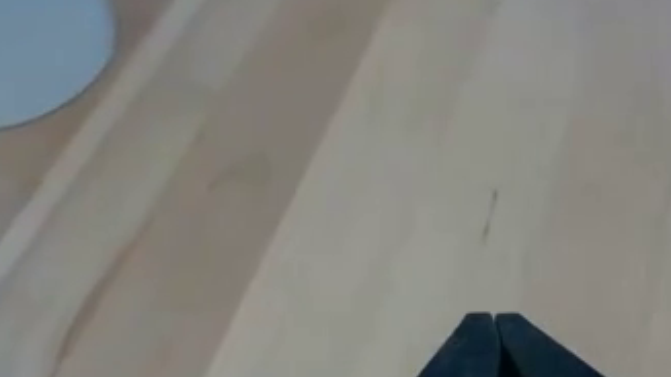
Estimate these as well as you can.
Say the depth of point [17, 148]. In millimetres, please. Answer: approximately 277 mm
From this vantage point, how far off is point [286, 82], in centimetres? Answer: approximately 28.8 cm
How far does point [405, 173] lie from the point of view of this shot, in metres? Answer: approximately 0.260 m
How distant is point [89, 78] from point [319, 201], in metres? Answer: approximately 0.113 m
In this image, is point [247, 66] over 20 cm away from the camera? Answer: yep
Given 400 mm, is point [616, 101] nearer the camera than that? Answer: yep
